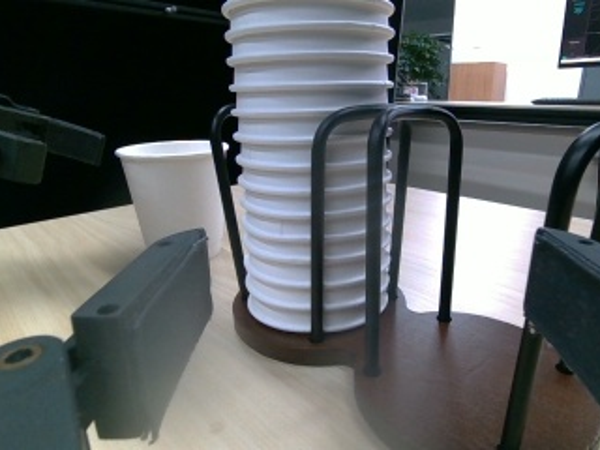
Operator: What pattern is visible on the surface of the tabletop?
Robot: A light wood grain
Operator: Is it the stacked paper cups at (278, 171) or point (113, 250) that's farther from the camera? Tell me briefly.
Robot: I'd go with point (113, 250).
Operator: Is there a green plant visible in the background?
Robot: Yes, there is.
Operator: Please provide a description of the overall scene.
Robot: A tall stack of white cups stands in a holder with a dark brown base and black metal rods, placed on a light table. A single white cup stands to the left, and dark gripper parts extend into view from both sides. A green plant and part of a screen are visible in the background.
